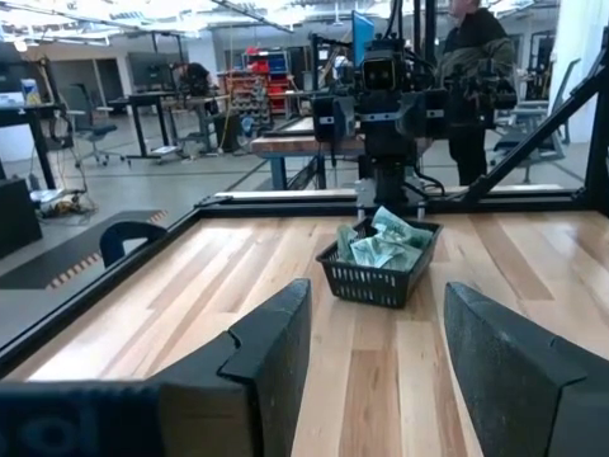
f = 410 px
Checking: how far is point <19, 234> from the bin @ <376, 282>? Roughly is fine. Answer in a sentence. From point <19, 234> to the bin @ <376, 282> it is 3501 mm.
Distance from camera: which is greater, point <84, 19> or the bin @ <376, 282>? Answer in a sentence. In this photo, of point <84, 19> and the bin @ <376, 282>, the more distant one is point <84, 19>.
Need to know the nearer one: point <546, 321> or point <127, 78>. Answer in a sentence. Of point <546, 321> and point <127, 78>, nearest the camera position is point <546, 321>.
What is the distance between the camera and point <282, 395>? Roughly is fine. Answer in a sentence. From the lens, point <282, 395> is about 77 mm away.
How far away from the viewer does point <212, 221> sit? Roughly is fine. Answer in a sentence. The distance between the camera and point <212, 221> comes out to 787 mm.
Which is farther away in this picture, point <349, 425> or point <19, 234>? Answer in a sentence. Seen from the camera, of point <349, 425> and point <19, 234> the further one is point <19, 234>.
